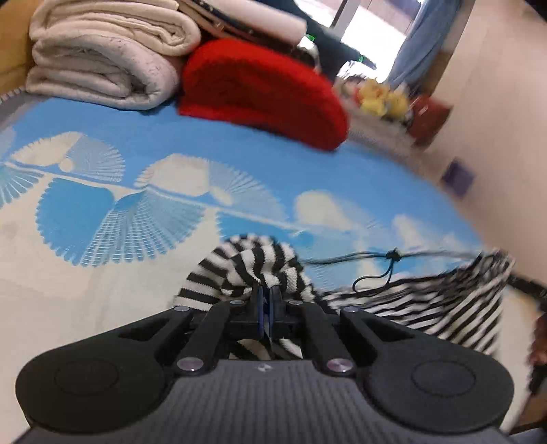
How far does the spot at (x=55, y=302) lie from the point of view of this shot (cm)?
19.2 cm
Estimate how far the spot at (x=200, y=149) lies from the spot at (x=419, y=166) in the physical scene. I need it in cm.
148.6 cm
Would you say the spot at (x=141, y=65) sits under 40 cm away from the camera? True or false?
false
